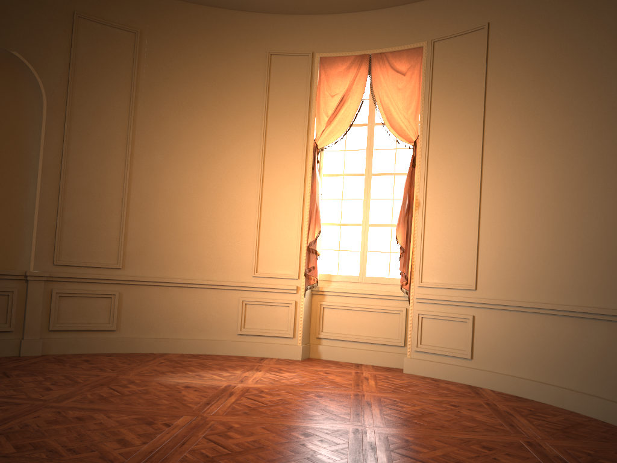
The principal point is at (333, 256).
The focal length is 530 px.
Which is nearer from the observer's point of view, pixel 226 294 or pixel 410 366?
pixel 410 366

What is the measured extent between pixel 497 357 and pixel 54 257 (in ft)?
15.7

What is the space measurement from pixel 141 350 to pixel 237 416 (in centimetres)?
296

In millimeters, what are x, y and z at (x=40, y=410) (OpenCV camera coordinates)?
(-1951, 1031, 3563)

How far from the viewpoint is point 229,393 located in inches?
174

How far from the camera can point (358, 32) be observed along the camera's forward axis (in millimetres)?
6496

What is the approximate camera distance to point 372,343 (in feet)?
21.0

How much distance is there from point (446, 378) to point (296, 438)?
2.75m

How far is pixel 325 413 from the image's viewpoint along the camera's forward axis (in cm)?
394

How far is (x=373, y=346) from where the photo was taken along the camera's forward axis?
640cm

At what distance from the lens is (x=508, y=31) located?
214 inches

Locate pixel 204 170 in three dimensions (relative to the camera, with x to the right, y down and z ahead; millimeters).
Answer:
(-1571, -1041, 6526)

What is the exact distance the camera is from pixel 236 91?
6.62m

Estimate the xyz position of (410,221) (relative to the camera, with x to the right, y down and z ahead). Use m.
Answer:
(0.86, -0.39, 6.00)

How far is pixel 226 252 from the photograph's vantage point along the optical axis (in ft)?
21.4

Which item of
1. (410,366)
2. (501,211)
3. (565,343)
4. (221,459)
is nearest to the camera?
(221,459)

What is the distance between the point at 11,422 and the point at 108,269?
3.04 meters

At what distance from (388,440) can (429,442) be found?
262 millimetres

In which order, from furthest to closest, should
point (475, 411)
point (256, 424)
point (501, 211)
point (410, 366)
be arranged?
point (410, 366), point (501, 211), point (475, 411), point (256, 424)

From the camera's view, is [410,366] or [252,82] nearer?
[410,366]

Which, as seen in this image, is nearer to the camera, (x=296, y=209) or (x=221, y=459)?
(x=221, y=459)

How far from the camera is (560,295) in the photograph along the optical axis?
475 cm

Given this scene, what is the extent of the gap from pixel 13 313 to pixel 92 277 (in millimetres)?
843
